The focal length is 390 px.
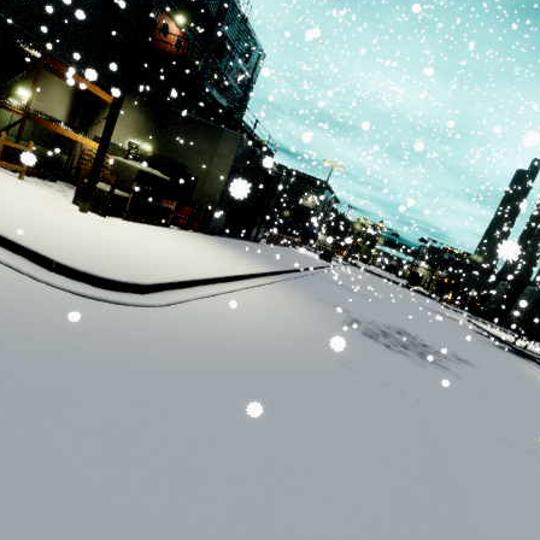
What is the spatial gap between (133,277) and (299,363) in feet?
10.4

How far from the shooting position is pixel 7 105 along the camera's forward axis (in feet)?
52.1

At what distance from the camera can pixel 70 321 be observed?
4909 mm

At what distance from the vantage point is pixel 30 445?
2722mm

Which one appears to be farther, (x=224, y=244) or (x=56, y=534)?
(x=224, y=244)

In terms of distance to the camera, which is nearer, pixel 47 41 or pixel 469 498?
pixel 469 498

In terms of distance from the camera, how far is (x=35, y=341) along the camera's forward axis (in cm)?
413

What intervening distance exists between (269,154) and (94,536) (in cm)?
3844

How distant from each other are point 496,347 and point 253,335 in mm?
22679

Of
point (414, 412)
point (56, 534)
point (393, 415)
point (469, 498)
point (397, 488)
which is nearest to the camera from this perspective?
point (56, 534)

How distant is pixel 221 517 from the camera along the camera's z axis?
105 inches

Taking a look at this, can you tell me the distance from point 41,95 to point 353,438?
19.8m

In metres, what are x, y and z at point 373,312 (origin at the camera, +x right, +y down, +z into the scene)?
(4.65, 1.96, 16.86)

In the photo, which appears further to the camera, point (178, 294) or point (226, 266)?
point (226, 266)

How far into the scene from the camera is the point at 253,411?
336 centimetres

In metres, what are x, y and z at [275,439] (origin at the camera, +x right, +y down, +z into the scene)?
(0.07, 1.76, 3.88)

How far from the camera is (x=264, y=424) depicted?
13.4 feet

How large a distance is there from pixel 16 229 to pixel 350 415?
20.8 feet

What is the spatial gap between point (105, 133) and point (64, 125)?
9.00 metres

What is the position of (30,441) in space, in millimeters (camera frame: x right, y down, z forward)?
(-1670, 1218, 2754)

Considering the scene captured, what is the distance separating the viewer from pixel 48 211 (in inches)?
380

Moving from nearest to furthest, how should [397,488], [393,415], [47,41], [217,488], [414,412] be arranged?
1. [217,488]
2. [397,488]
3. [393,415]
4. [414,412]
5. [47,41]

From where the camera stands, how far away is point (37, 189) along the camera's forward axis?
483 inches
